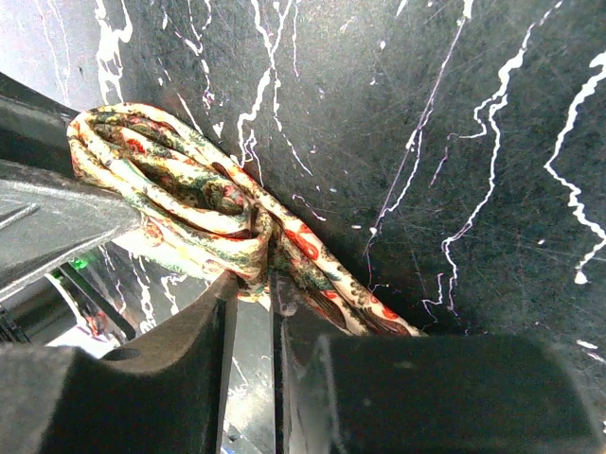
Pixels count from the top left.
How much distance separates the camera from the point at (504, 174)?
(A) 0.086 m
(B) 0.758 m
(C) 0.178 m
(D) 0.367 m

(A) 0.086 m

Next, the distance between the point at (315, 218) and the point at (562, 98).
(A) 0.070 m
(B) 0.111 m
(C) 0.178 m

(A) 0.070 m

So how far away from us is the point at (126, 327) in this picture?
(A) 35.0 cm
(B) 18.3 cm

(A) 35.0 cm

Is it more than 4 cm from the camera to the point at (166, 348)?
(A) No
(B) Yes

(B) Yes

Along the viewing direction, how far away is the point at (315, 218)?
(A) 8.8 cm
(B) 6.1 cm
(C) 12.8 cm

(C) 12.8 cm

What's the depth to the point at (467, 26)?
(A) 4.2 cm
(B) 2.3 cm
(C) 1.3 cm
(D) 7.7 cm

(D) 7.7 cm

